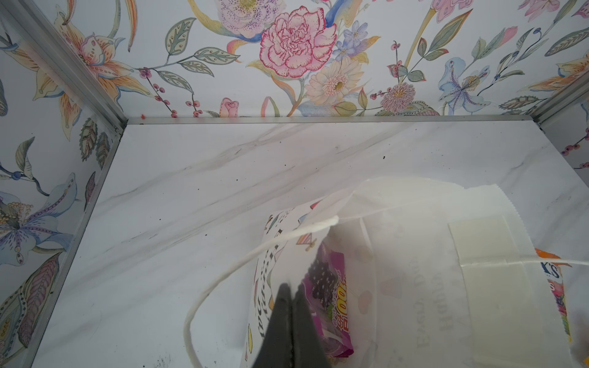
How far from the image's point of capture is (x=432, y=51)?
0.457m

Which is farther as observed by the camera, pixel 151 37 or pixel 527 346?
pixel 151 37

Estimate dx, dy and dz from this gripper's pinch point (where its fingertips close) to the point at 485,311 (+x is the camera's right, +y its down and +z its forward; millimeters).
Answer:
(174, 61, 89)

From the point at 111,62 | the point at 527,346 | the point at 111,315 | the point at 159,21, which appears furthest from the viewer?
the point at 111,62

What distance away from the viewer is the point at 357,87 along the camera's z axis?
511 millimetres

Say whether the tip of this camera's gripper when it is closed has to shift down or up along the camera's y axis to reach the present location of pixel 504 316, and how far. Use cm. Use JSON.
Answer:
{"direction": "down", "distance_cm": 5.9}

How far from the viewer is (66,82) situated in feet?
1.318

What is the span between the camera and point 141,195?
1.354 feet

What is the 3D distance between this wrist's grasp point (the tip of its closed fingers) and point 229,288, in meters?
0.298

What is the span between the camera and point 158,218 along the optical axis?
0.394 m

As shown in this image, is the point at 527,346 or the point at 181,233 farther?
the point at 181,233

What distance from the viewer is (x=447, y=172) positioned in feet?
1.576

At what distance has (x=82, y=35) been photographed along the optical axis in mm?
371

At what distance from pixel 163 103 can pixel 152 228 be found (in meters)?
0.285

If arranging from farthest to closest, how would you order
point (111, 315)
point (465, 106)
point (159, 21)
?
point (465, 106)
point (159, 21)
point (111, 315)

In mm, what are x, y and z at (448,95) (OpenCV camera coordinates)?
(431, -214, 564)

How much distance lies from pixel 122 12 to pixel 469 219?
0.572 meters

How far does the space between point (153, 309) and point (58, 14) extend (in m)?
0.483

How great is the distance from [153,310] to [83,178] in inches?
12.65

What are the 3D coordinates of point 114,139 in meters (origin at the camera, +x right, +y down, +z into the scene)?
(-0.444, -0.092, 0.517)

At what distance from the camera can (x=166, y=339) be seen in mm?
311

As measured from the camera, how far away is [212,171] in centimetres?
44.8

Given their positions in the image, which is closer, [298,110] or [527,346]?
[527,346]

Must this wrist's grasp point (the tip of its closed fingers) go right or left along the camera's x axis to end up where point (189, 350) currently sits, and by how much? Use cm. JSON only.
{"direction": "left", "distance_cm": 15.2}

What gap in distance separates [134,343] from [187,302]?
0.268 ft

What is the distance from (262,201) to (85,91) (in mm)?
421

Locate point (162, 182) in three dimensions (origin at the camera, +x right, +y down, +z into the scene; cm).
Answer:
(-26.8, 0.7, 42.9)
